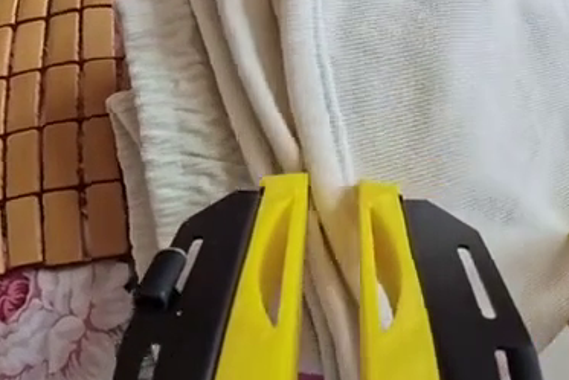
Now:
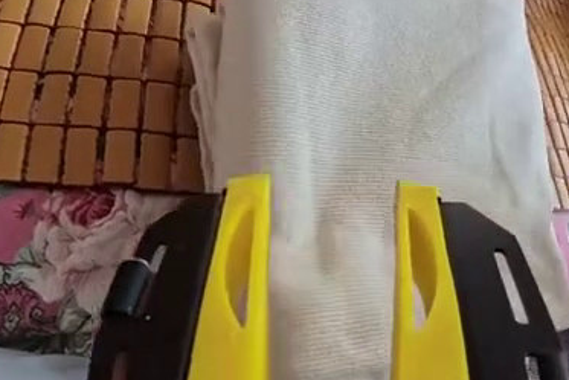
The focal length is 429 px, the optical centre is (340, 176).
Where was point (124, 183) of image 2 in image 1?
[35, 263]
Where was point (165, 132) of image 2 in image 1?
[71, 184]
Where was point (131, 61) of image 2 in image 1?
[25, 107]
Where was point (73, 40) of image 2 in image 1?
out of view
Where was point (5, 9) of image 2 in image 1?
out of view
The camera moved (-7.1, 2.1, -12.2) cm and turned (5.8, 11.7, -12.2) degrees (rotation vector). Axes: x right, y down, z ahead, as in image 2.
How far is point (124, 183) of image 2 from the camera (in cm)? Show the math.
Match in image 1: (35, 263)
Lens distortion: too large to triangulate
Depth ≈ 29.2 cm
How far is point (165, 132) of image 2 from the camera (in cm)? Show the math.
Match in image 1: (71, 184)
Lens distortion: too large to triangulate
Depth ≈ 31.8 cm
